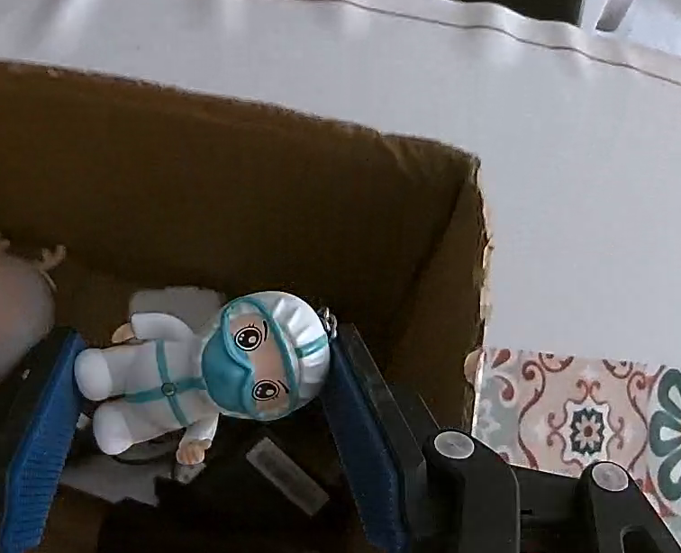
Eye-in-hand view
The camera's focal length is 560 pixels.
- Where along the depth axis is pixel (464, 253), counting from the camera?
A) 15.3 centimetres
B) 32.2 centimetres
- A)
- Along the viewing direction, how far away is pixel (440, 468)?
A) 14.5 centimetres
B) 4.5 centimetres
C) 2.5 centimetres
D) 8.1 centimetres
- D)
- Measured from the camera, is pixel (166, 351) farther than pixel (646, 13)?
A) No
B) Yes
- A)
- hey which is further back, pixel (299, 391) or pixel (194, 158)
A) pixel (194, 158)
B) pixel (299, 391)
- A)
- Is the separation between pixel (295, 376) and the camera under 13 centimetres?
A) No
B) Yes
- B)
